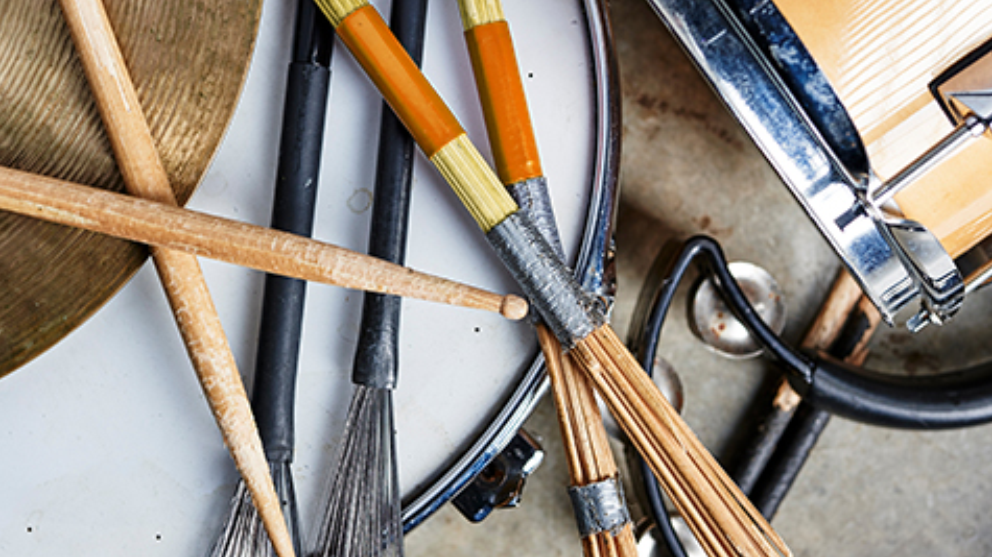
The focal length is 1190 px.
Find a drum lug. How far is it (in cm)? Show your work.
Position in the image: (500, 478)
Edges: (464, 516), (537, 443)
Apparent size = sqrt((537 - 464)**2 + (516 - 443)**2) = 103 px
True size ~ 3.9 cm
Distance from the camera = focal length * true size / apparent size = 1190 * 3.9 / 103 = 45.1 cm
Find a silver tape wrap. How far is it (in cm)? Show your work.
Position in the image: (546, 280)
Edges: (500, 222), (587, 334)
Apparent size = sqrt((587 - 500)**2 + (334 - 222)**2) = 142 px
True size ~ 4.8 cm
Distance from the camera = focal length * true size / apparent size = 1190 * 4.8 / 142 = 40.2 cm
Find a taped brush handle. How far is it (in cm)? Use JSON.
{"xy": [395, 151], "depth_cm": 41.5}
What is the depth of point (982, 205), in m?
0.39
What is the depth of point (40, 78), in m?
0.38
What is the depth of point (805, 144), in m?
0.38
